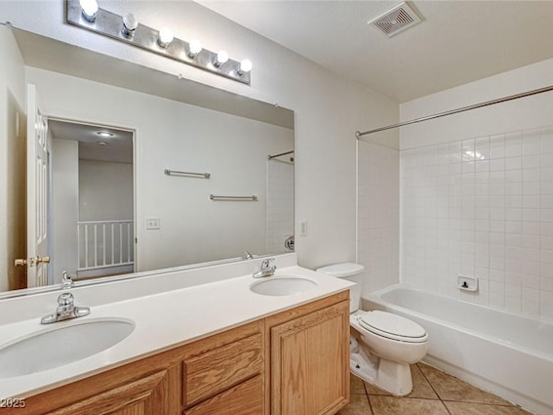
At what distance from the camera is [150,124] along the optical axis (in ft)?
4.59

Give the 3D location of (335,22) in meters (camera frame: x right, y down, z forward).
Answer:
(0.37, -1.15, 1.65)

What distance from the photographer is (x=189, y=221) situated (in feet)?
4.99

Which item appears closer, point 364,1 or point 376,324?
point 364,1

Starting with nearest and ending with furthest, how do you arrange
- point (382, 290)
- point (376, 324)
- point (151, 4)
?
1. point (151, 4)
2. point (376, 324)
3. point (382, 290)

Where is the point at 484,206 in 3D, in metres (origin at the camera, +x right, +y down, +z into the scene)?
(1.85, -0.01, 2.31)

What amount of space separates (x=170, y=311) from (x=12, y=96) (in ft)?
3.46

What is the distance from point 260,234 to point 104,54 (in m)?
1.26

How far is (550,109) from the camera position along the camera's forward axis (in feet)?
6.50

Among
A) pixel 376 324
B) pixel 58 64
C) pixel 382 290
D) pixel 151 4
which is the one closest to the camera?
pixel 58 64

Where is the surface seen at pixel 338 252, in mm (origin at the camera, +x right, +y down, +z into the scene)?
(538, 387, 2269)

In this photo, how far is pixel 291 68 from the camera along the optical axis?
1.96m

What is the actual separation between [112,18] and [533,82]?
114 inches

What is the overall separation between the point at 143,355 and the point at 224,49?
5.39ft

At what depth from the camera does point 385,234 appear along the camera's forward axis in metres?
2.72

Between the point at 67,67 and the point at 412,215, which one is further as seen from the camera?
the point at 412,215

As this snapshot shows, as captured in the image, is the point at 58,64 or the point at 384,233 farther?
the point at 384,233

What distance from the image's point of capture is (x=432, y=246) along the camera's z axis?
8.67 ft

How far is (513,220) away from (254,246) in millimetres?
2156

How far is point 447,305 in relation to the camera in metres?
2.48

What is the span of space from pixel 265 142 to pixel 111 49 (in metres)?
0.96

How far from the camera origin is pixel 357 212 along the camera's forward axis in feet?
8.00

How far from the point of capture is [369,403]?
5.60 feet
